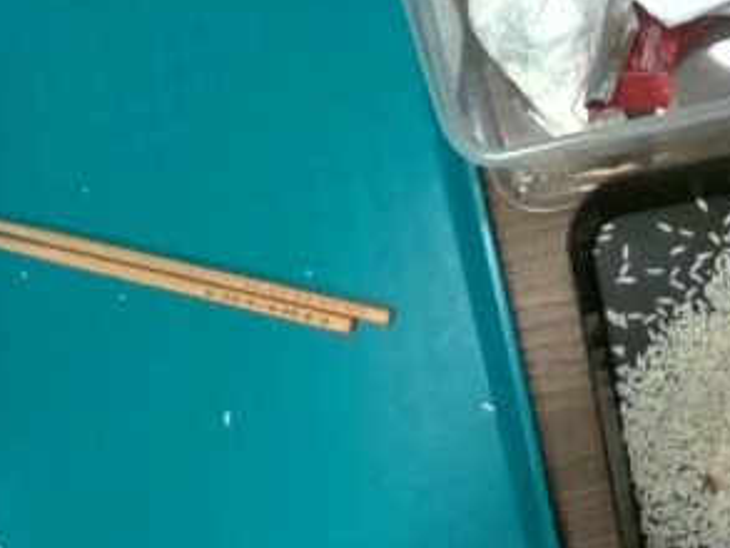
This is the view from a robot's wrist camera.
farther from lens, the point at <392, 457> or the point at <23, 320>	The point at <23, 320>.
viewer distance to the point at <661, 317>	336 mm.
the point at <71, 377> observed depth	413 mm.
nearer of the point at <1, 155> and the point at <649, 51>	The point at <649, 51>.
